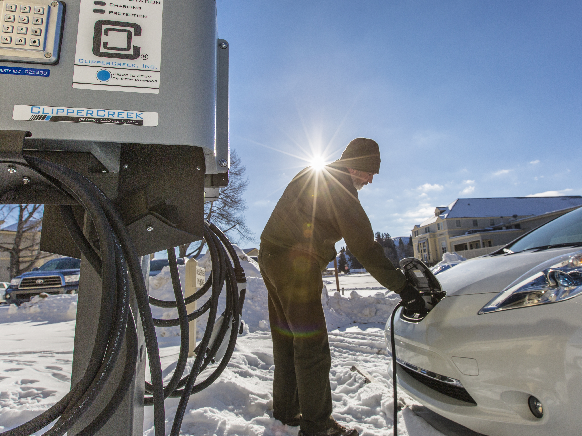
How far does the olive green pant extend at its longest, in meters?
0.95 m.

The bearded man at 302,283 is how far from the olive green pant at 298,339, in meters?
0.28 m.

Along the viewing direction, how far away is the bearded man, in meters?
2.16 m.

